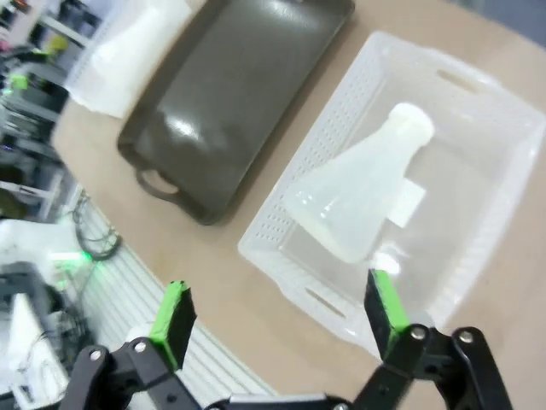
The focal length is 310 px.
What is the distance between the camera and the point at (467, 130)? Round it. 31 cm
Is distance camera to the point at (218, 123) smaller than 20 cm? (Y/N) N
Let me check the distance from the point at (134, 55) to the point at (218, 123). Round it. 24 cm
